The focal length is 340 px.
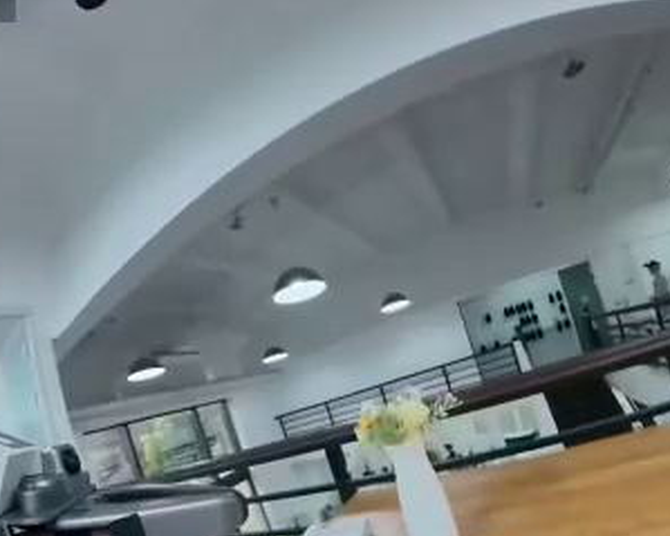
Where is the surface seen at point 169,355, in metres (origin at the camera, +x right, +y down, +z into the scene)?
(-2.488, 1.169, 4.791)

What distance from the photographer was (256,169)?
1587mm

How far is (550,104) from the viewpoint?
3.588m

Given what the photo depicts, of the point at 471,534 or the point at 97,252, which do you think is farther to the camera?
the point at 97,252

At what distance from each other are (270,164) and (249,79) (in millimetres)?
462

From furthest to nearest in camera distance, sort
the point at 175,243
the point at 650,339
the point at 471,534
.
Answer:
the point at 175,243
the point at 650,339
the point at 471,534

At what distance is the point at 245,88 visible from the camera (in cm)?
163.8

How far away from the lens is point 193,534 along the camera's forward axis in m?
0.149

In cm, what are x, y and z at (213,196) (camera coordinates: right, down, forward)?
(-56.9, -35.1, 165.8)

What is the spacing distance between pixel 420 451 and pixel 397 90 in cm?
132.6

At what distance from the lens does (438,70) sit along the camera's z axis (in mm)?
1280

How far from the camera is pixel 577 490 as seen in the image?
486 mm

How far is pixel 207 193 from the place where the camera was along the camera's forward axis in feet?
5.347

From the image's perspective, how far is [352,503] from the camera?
86.9 cm

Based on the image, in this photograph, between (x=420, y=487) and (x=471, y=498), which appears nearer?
(x=420, y=487)

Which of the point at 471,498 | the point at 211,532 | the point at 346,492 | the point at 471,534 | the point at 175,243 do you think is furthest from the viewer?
the point at 175,243

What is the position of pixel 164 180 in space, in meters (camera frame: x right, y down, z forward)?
(-0.887, -0.486, 1.798)

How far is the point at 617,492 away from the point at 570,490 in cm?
10.8

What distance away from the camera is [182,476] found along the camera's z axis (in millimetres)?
1494

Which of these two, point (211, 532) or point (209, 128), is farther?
point (209, 128)

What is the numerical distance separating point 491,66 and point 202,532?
164.7cm

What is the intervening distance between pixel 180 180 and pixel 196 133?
25.0 centimetres

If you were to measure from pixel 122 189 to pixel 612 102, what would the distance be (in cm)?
513.1
